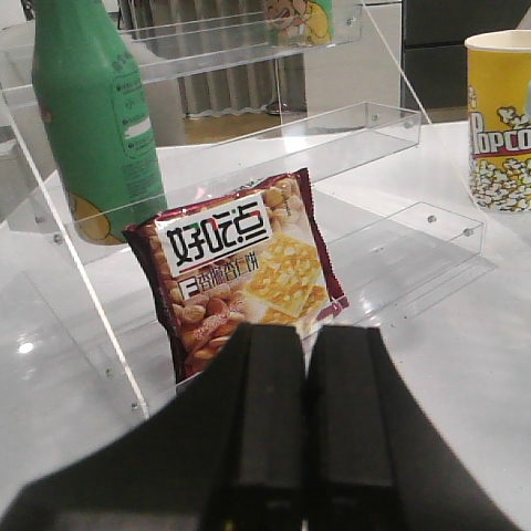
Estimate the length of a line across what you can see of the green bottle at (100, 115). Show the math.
True size: about 6.5 cm
Edges: (45, 130), (148, 103)
Size in the image = sqrt((148 - 45)^2 + (130 - 103)^2) = 106 px
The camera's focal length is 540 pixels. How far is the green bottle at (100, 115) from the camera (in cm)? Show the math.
Distance from the camera = focal length * true size / size in the image = 540 * 6.5 / 106 = 33.1 cm
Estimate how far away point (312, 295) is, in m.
0.410
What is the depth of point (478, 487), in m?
0.072
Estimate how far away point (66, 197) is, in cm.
36.8
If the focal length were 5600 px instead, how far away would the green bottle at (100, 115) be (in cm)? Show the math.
Distance from the camera = focal length * true size / size in the image = 5600 * 6.5 / 106 = 343.4 cm
